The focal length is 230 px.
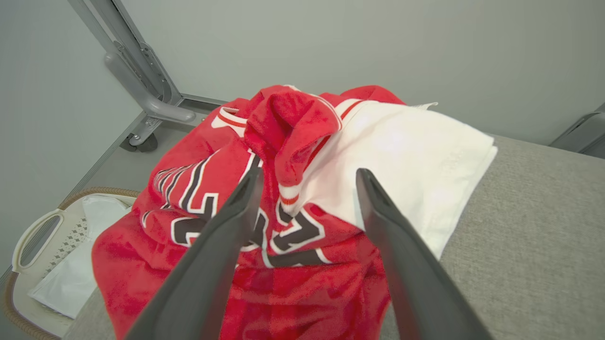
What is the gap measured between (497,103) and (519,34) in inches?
5.05

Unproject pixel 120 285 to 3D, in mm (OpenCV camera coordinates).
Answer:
(-105, 72, 128)

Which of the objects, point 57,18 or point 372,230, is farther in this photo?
point 57,18

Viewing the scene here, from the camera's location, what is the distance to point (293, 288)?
103 millimetres

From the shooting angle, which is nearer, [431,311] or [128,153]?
[431,311]

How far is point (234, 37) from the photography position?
491mm

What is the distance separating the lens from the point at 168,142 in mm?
624

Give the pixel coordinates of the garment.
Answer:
(284,155)

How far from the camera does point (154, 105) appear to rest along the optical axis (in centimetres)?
62.3

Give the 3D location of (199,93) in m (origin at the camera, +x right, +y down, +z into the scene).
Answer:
(-0.307, -0.206, 0.680)

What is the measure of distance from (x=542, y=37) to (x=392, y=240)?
45.0 cm

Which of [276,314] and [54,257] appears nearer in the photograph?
[276,314]

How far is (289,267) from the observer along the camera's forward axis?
0.107 m

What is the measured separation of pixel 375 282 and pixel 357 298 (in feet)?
0.036

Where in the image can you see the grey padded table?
(529, 226)

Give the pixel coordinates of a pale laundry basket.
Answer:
(38,231)

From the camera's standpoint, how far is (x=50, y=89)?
16.59 inches

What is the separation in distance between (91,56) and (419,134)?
2.156ft

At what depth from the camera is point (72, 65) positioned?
44.4 cm

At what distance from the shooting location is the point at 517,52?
13.39 inches
